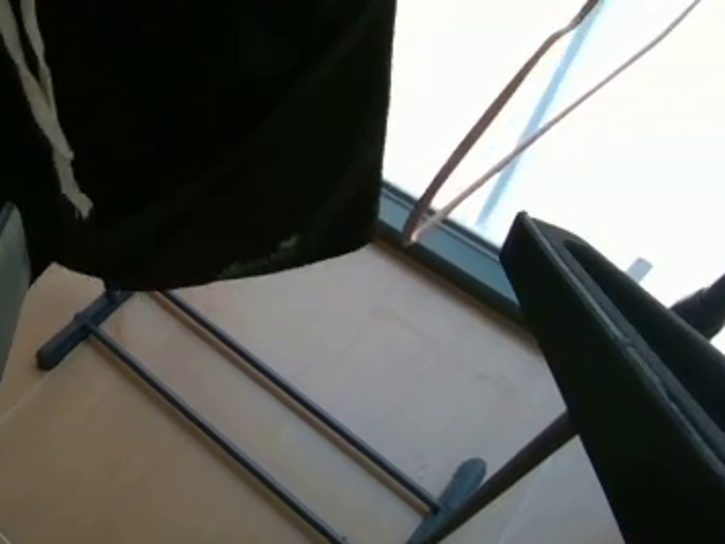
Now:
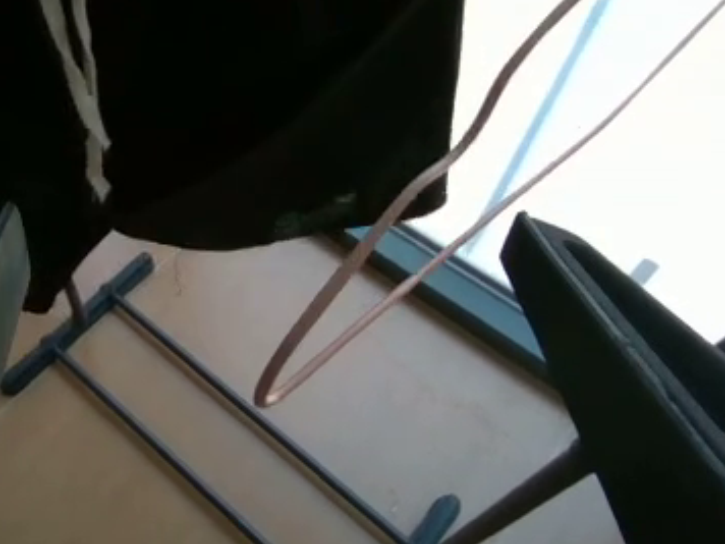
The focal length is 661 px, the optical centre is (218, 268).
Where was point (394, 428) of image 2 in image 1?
[420, 398]
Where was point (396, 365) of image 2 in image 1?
[420, 338]
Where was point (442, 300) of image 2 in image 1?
[461, 275]
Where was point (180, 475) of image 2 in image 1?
[214, 444]
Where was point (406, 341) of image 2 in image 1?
[429, 315]
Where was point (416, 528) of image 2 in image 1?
[444, 490]
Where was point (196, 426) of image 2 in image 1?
[228, 398]
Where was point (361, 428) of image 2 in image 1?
[388, 398]
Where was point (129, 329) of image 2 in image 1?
[159, 305]
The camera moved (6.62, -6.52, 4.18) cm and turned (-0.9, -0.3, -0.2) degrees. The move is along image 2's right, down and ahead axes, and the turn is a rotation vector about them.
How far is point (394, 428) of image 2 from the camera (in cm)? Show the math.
Same point in image 1: (420, 398)
Lens distortion: small
With the camera's turn undone = (420, 398) rotated by (0.9, 0.3, 0.2) degrees = (423, 388)
Shift in y = 388 − 428 = -40 px
Pixels from centre = 388 − 268 = 120 px
Depth = (focal length × move down − pixels from centre × move ahead) / shift = (661 × (-6.52) − 120 × 4.18) / (-40) = (-4309.72 − 501.6) / (-40) = -4811.32 / (-40) = 120.3 cm
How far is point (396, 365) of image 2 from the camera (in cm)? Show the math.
Same point in image 1: (420, 338)
Lens distortion: small
With the camera's turn undone = (420, 338) rotated by (0.9, 0.3, 0.2) degrees = (423, 328)
Shift in y = 328 − 365 = -37 px
Pixels from centre = 328 − 268 = 60 px
Depth = (focal length × move down − pixels from centre × move ahead) / shift = (661 × (-6.52) − 60 × 4.18) / (-37) = (-4309.72 − 250.8) / (-37) = -4560.52 / (-37) = 123.3 cm
